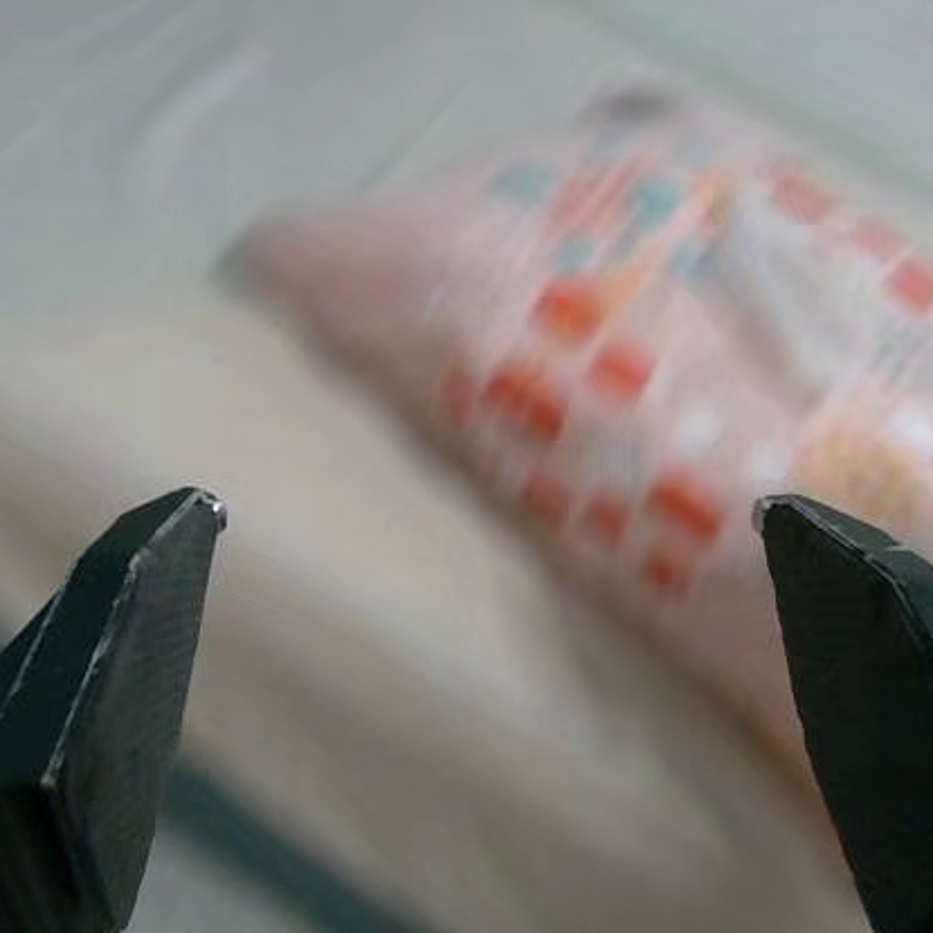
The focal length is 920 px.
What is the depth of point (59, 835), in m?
0.07
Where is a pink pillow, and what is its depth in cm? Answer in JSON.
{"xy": [653, 331], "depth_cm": 46.5}
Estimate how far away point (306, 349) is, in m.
0.57
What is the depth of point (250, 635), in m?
0.48
